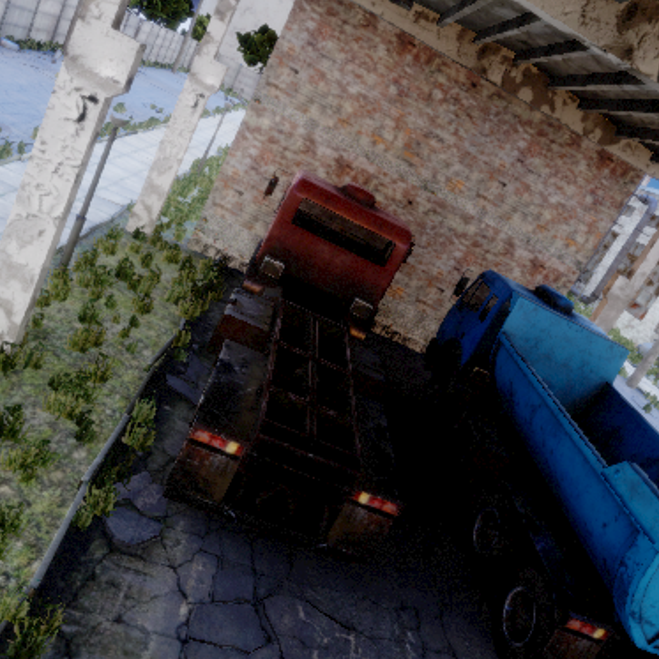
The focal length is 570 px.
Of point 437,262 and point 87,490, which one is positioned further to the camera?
point 437,262

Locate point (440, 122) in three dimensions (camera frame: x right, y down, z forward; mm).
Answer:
(3019, -5604, 14585)

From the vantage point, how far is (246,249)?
1594 cm

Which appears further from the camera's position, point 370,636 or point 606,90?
point 606,90

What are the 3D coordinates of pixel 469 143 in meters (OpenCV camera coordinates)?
(3.84, -5.11, 14.81)

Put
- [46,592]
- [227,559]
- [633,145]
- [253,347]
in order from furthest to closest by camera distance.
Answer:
[633,145], [253,347], [227,559], [46,592]

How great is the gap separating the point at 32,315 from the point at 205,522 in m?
4.59

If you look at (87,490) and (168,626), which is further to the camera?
(87,490)

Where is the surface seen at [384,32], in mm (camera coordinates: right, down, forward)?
(1415, -7591, 13689)

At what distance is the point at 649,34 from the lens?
6876 millimetres

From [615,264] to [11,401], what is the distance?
1821 inches

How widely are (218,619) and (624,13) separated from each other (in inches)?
346

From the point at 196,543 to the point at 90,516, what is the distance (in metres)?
1.32

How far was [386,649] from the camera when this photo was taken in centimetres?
721

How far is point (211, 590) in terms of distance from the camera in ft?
22.4

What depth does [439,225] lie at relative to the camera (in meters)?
15.7

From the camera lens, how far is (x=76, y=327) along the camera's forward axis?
10079 mm

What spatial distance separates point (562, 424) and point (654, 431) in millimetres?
2996

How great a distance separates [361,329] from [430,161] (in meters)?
5.57

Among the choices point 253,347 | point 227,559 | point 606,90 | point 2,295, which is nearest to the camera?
point 227,559

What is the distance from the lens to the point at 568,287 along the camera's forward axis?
16505 mm

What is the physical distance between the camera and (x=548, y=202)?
50.8 feet

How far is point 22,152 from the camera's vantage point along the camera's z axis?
16.0m
